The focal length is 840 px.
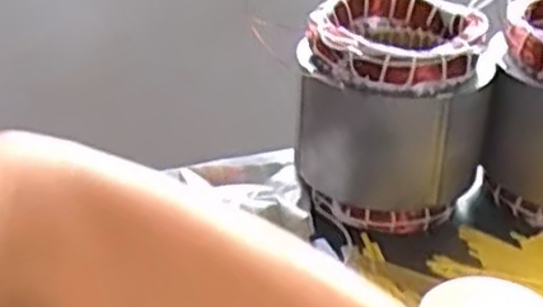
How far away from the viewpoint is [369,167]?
67.3 centimetres

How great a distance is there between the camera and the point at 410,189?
2.191ft

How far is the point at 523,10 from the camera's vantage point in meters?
0.706

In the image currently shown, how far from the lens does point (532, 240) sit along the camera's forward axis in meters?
0.680

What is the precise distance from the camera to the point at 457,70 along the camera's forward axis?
25.07 inches

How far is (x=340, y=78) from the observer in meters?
0.645

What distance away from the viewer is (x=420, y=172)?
658 millimetres

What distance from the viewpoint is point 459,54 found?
632mm

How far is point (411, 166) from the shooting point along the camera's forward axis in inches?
25.81
